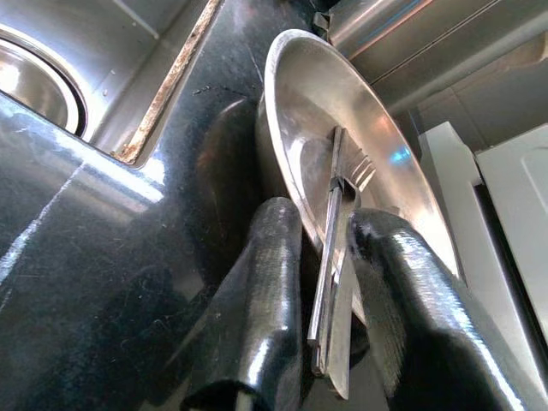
Q1. If you measured from the camera, would the spot at pixel (268,89) or the steel bowl at (317,128) be closer?
A1. The spot at pixel (268,89) is the nearer one.

Q2. I'm trying to figure out if the spot at pixel (162,118) or the spot at pixel (67,327) is closer to the camera. Which?
A2. The spot at pixel (67,327) is nearer the lens.

Q3. Measure how far the steel bowl at (317,128) and the spot at pixel (268,89) are from each other.
A3. roughly 9.9 centimeters

Q4. The spot at pixel (401,103) and the spot at pixel (265,296): which is further from the camera?
A4. The spot at pixel (401,103) is further.

Q5. Which lies at the greater depth: the spot at pixel (229,241) or the spot at pixel (195,87)?
A5. The more distant is the spot at pixel (195,87).

